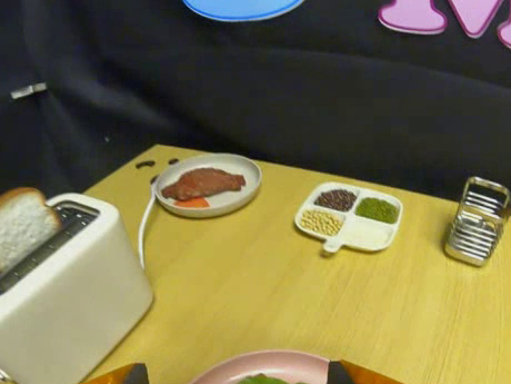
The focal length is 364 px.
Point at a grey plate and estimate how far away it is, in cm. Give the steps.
Pixel: (241, 169)
Endpoints: (151, 186), (260, 186)
Apparent size = 260 - 151 = 109 px
Real size ≈ 21.0 cm
Depth = focal length * real size / apparent size = 364 * 21.0 / 109 = 70.1 cm
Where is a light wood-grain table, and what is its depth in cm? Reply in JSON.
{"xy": [443, 336], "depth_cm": 37.2}
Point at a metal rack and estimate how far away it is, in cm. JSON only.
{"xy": [479, 226], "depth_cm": 45.0}
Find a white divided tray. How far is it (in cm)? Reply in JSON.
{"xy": [356, 231], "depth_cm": 52.7}
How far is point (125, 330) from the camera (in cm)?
41.0
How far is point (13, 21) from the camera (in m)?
0.691
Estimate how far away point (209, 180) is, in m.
0.686
